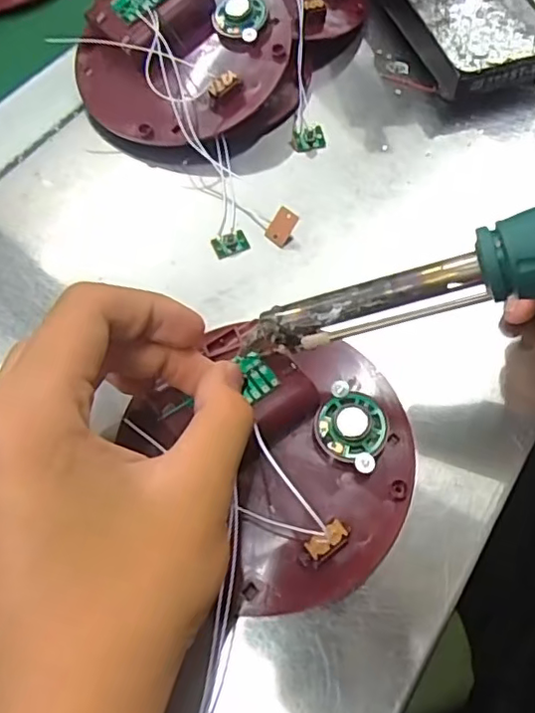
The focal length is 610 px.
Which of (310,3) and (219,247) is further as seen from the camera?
(310,3)

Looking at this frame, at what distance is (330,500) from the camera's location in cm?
24.4

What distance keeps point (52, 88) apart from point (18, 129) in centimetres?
3.3

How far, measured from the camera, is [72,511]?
168 millimetres

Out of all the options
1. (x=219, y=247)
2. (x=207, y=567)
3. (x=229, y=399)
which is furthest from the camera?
(x=219, y=247)

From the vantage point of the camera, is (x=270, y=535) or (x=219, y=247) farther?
(x=219, y=247)

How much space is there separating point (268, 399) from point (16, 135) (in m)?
0.218

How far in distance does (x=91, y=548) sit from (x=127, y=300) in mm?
79

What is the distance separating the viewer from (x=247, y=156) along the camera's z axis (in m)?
0.339

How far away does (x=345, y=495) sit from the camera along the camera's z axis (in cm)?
24.5

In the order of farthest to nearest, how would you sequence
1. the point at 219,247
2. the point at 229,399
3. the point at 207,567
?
the point at 219,247, the point at 229,399, the point at 207,567

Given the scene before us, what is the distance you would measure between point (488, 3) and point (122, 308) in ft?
1.085

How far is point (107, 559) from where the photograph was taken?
6.65 inches

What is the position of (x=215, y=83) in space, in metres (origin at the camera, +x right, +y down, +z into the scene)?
(-0.027, -0.144, 0.318)

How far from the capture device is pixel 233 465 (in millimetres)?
202

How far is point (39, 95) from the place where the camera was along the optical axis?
0.354 meters

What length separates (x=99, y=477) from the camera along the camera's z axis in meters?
0.177

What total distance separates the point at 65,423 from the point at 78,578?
41 millimetres

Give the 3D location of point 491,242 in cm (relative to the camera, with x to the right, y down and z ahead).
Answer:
(7.5, -3.8, 19.6)

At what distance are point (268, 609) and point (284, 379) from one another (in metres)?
0.088

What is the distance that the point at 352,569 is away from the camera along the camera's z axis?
9.32 inches

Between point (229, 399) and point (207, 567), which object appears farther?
point (229, 399)

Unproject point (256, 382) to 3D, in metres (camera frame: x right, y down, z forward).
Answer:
(-0.004, 0.011, 0.251)
